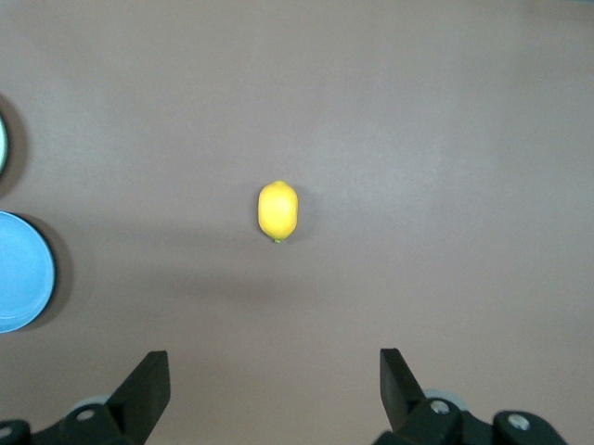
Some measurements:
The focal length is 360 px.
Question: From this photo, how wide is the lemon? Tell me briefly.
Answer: That'd be about 5.6 cm.

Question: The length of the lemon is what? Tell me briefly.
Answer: Around 9.0 cm, longest side.

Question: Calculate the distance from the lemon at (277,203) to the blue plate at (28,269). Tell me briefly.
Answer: The distance is about 43.1 cm.

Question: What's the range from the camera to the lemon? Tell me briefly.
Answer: Somewhere near 51.0 cm.

